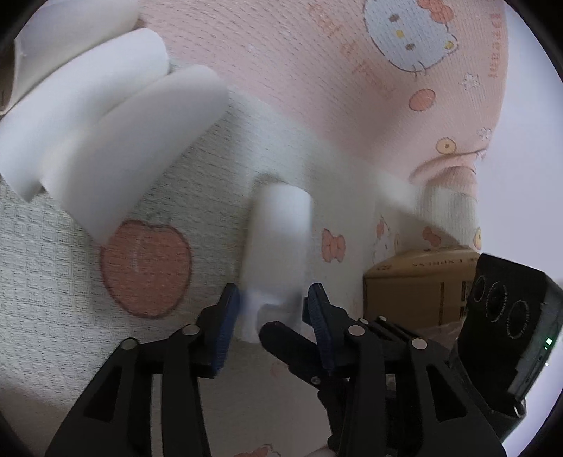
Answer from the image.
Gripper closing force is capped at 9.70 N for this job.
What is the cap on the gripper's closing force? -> The closing force is capped at 9.70 N.
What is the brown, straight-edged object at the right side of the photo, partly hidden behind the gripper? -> A cardboard box
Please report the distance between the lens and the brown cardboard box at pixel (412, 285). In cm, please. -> roughly 24.3 cm
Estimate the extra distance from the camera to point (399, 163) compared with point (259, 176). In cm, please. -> roughly 27.2 cm
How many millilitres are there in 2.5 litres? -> 2500 millilitres
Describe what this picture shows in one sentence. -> A black robotic gripper is positioned by a white cylindrical object lying on a pale pink cloth with a cartoon cat and apple print, with more white objects at the upper left and a brown box on the right.
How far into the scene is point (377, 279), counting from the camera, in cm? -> roughly 28.3 cm
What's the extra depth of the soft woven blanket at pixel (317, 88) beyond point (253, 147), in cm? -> roughly 4.9 cm
